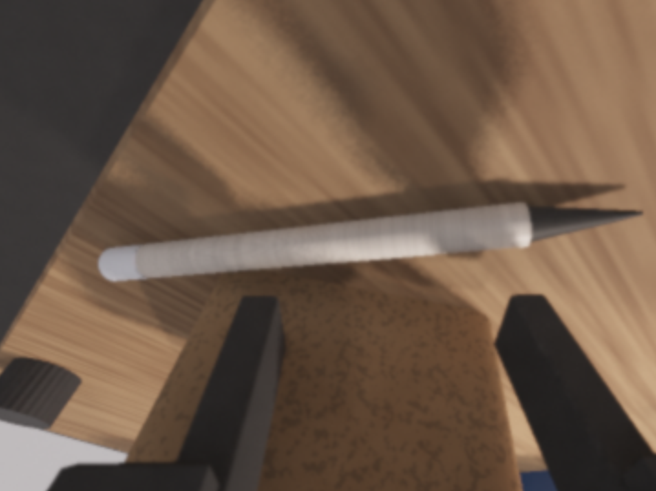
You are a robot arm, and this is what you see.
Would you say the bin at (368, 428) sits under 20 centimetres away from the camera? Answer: Yes
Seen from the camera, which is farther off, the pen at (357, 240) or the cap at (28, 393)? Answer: cap
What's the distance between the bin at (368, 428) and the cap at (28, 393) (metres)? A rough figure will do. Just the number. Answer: 0.21
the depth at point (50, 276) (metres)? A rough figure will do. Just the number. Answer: 0.14
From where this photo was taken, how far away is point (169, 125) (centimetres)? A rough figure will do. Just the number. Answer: 8
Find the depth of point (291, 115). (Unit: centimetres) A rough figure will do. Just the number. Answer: 8
